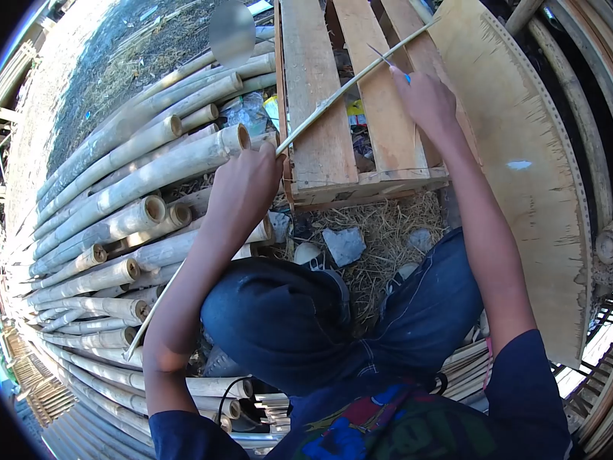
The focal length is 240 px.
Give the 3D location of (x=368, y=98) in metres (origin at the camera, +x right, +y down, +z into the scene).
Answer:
(0.099, -0.216, 0.333)

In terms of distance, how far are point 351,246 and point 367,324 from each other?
278 mm

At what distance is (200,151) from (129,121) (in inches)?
24.25

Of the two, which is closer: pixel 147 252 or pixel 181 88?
pixel 147 252

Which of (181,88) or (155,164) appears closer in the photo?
(155,164)

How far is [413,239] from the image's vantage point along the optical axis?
0.66 meters

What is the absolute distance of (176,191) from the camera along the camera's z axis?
0.83 m

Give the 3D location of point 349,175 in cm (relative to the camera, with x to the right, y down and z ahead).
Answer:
(6.0, -7.7, 32.2)

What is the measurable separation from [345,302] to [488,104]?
71.0 centimetres

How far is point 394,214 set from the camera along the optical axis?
64.0 cm

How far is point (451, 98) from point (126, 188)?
0.79 meters

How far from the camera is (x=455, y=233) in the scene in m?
0.35

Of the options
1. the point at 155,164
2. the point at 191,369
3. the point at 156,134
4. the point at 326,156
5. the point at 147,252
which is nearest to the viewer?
the point at 326,156

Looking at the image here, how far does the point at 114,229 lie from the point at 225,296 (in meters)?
0.59

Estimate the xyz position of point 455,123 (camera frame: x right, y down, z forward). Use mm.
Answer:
(212, -153, 262)

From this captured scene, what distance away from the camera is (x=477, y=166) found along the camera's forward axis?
25.7 centimetres

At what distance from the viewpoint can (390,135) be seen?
1.086ft

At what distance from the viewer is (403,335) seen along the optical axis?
39.9cm

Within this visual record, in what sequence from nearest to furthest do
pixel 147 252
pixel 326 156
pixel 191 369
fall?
pixel 326 156 → pixel 147 252 → pixel 191 369

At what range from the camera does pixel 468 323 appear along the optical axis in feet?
1.13

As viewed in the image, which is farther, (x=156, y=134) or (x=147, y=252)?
(x=156, y=134)

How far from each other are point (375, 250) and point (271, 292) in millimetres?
496

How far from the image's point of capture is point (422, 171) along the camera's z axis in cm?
32.6
